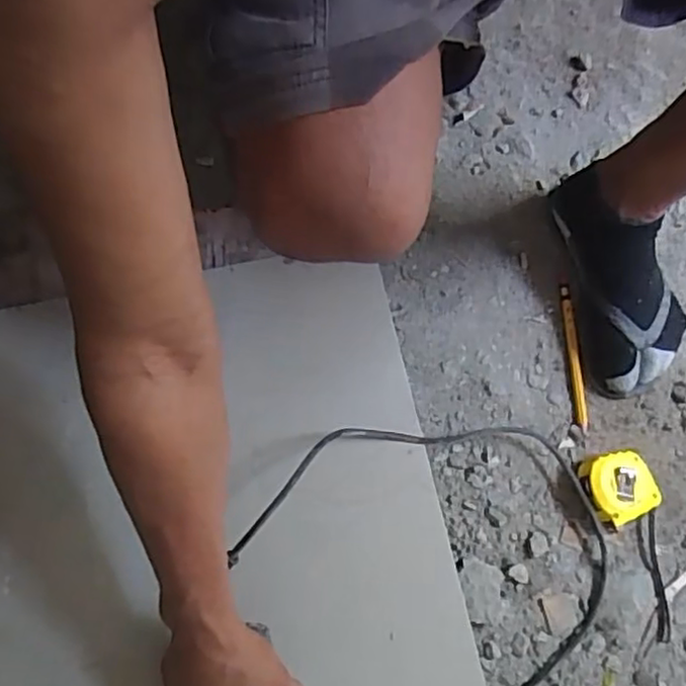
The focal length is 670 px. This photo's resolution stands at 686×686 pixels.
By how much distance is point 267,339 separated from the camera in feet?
2.220

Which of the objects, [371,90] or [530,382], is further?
[530,382]

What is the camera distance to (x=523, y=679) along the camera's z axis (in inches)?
25.52

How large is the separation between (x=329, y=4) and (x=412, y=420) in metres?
0.398

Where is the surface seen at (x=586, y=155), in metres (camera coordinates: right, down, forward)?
(0.296, -0.228, 0.812)

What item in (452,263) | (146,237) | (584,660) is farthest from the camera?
(452,263)

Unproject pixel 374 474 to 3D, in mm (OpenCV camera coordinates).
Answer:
(31, 129, 657)

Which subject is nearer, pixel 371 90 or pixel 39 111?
pixel 39 111

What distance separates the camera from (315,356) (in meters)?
0.680

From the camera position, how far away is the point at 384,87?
39.0 cm

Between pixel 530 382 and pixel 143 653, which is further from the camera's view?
pixel 530 382

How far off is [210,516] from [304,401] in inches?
8.64

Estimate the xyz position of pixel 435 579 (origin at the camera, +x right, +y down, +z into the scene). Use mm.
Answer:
(89, 227, 640)

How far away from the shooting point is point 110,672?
23.03 inches

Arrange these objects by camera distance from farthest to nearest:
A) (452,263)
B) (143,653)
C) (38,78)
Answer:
1. (452,263)
2. (143,653)
3. (38,78)

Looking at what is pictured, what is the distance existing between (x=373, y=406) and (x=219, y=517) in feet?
0.766

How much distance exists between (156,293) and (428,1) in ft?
0.811

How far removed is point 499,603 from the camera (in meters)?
0.650

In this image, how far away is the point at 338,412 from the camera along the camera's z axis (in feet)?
2.182

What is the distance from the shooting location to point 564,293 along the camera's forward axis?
2.454ft

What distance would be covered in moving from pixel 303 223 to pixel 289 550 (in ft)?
1.139

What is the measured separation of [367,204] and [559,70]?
58.0 centimetres

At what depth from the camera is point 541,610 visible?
2.160ft
